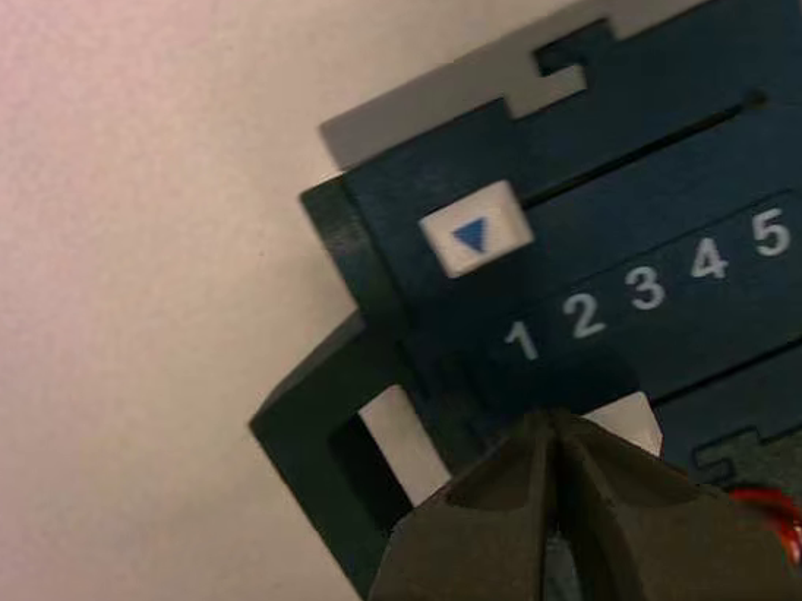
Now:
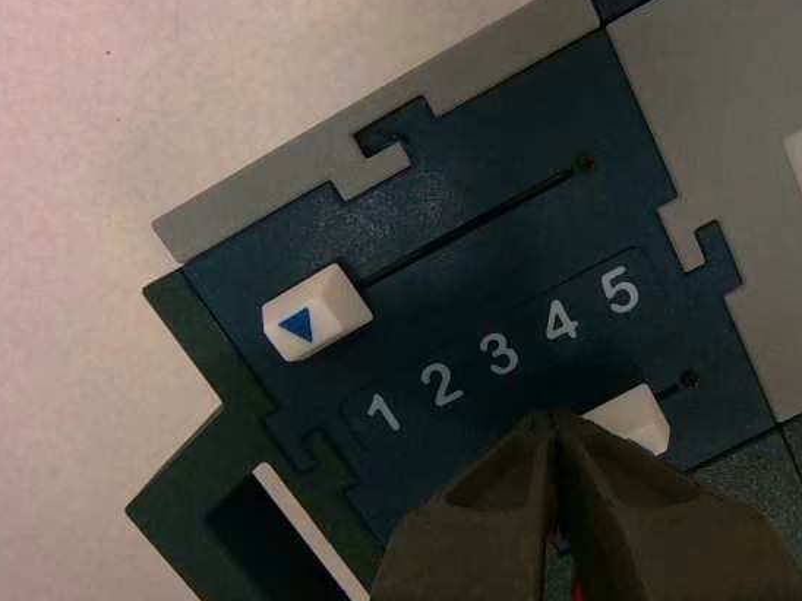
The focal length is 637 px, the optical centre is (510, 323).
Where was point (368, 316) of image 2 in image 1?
[529, 237]
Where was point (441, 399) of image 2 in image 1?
[580, 331]
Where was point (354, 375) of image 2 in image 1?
[500, 298]
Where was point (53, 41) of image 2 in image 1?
out of view
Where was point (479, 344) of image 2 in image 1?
[626, 276]
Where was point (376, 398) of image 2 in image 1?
[517, 325]
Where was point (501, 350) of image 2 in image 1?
[647, 284]
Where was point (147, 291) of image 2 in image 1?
[304, 198]
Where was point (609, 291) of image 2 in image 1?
[759, 233]
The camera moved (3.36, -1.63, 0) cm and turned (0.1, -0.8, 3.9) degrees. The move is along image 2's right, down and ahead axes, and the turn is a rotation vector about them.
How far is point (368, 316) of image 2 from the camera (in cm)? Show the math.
Same point in image 1: (529, 237)
Lens distortion: small
With the camera's turn undone = (529, 237) rotated by (-0.1, 0.8, -3.9) degrees = (532, 237)
Disparity in x = 532 - 368 = 164 px
Pixels from centre = 532 - 510 = 22 px
Depth = (focal length * move right - pixels from centre * move ahead) / disparity = (637 * 3.36 - 22 * 0) / 164 = (2140.32 - 0) / 164 = 2140.32 / 164 = 13.1 cm
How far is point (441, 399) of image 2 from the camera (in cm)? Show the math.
Same point in image 1: (580, 331)
Lens distortion: small
With the camera's turn undone = (580, 331) rotated by (-0.1, 0.8, -3.9) degrees = (589, 327)
Disparity in x = 589 - 441 = 148 px
Pixels from centre = 589 - 510 = 79 px
Depth = (focal length * move right - pixels from centre * move ahead) / disparity = (637 * 3.36 - 79 * 0) / 148 = (2140.32 - 0) / 148 = 2140.32 / 148 = 14.5 cm
